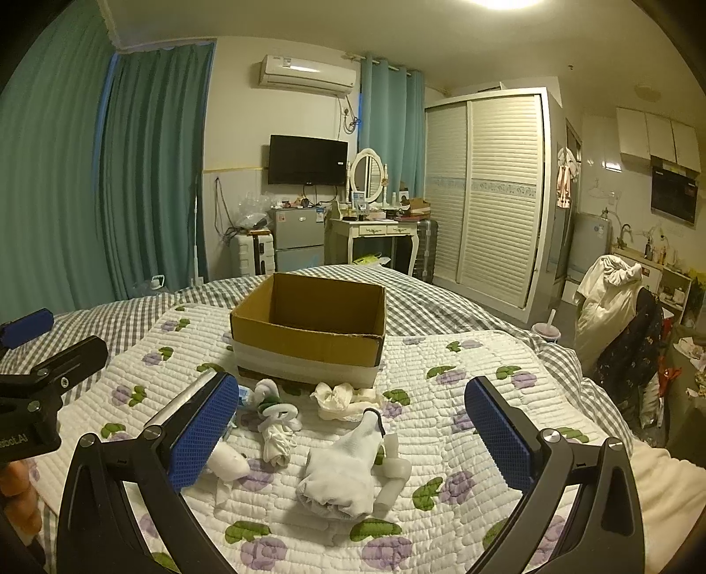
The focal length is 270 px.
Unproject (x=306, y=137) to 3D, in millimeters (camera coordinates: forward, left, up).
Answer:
(2081, 397, 1393)

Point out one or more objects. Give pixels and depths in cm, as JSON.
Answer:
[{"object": "flowered quilt", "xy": [434, 408], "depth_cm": 33.8}, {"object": "open cardboard box", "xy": [309, 340], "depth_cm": 34.3}, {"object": "small fridge", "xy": [296, 239], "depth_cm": 197.1}, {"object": "dresser", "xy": [373, 230], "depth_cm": 223.3}, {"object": "cream cloth ball", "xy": [338, 398], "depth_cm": 31.4}, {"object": "white wardrobe", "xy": [486, 199], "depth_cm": 214.0}]

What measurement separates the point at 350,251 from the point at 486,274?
1.26 m

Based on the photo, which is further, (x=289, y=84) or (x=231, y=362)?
(x=289, y=84)

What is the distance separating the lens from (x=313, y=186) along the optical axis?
225.2cm

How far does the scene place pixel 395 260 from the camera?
2755mm

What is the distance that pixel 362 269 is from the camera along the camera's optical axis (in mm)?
899

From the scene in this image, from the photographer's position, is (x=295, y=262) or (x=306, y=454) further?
(x=295, y=262)

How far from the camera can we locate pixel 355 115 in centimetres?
222.5

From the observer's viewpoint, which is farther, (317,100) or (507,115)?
(317,100)

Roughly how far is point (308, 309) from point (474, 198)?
2.31 m

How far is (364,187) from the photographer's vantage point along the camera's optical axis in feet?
8.05

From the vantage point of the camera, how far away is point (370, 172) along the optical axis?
2.43 metres

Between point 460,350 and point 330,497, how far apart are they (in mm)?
363

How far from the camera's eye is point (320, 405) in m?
0.31

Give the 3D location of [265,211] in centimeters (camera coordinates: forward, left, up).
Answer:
(192.2, 65.6, 64.0)

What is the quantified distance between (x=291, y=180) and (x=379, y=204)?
87.1 cm

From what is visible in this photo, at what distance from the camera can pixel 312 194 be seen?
226.8 centimetres
